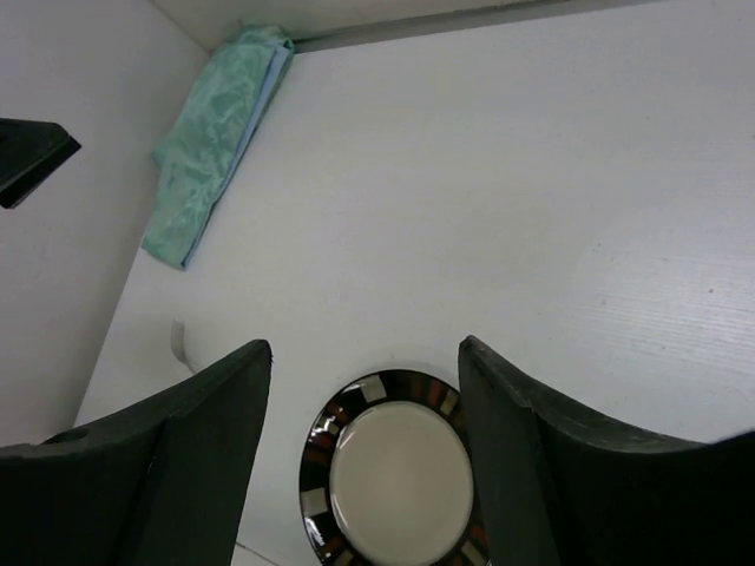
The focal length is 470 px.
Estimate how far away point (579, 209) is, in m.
0.472
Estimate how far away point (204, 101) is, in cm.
76.8
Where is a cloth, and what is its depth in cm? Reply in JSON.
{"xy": [197, 158], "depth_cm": 76.2}
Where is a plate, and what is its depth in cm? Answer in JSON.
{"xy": [386, 482], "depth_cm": 47.3}
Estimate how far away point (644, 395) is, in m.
0.398
